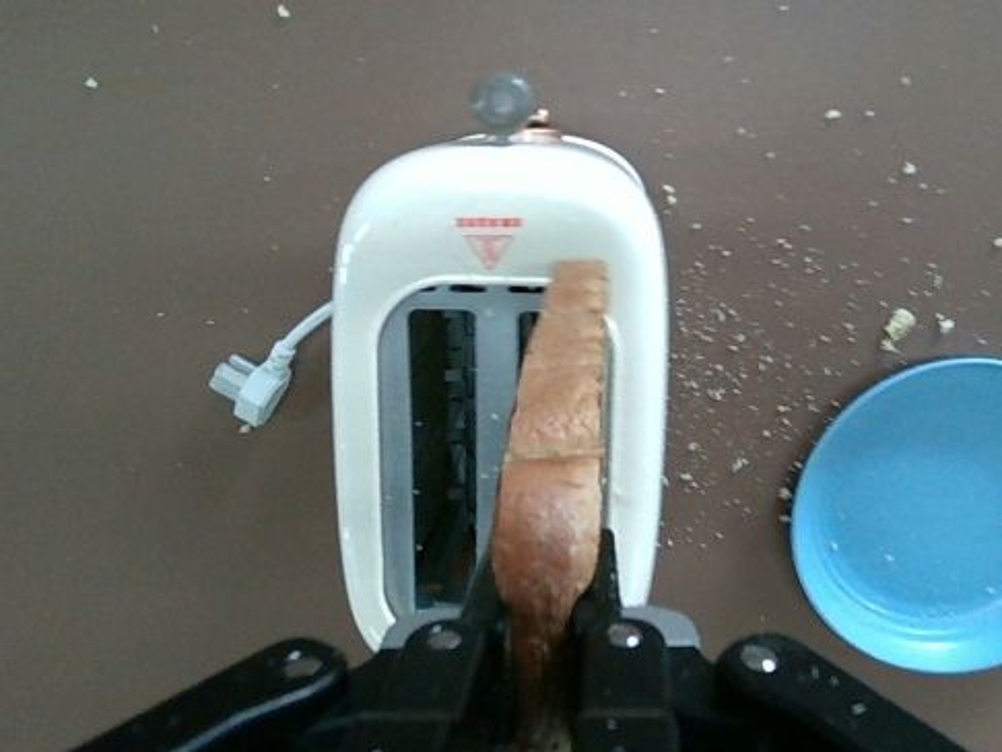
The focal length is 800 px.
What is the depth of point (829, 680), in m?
0.105
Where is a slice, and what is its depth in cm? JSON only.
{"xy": [555, 472], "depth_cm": 14.5}
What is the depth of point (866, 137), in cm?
44.7
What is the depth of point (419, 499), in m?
0.318
